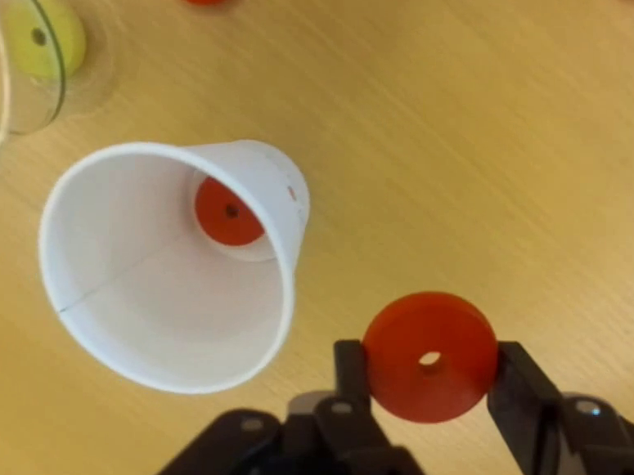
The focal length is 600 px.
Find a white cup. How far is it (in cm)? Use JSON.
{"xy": [171, 301], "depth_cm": 25.8}
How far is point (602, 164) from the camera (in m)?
0.266
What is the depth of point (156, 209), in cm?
26.8
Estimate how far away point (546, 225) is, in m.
0.280
